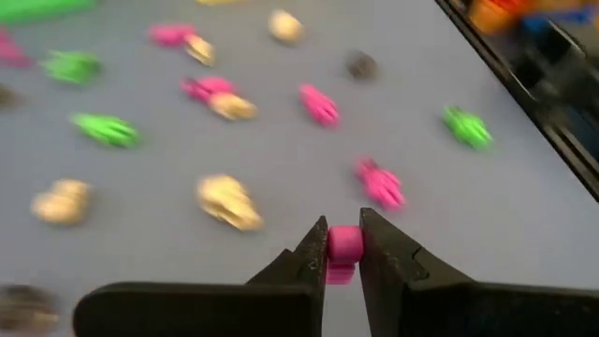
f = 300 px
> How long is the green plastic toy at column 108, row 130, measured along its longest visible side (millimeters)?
Approx. 36mm.
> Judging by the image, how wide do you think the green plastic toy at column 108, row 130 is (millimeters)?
Approx. 18mm.
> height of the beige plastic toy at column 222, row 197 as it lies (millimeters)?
Approx. 17mm.
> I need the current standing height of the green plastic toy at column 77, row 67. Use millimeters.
Approx. 16mm.
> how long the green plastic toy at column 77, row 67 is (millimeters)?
Approx. 43mm.
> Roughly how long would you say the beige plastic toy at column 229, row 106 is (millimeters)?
Approx. 32mm.
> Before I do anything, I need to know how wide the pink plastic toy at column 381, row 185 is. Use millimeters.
Approx. 20mm.
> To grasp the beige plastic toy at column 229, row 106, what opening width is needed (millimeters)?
Approx. 17mm.
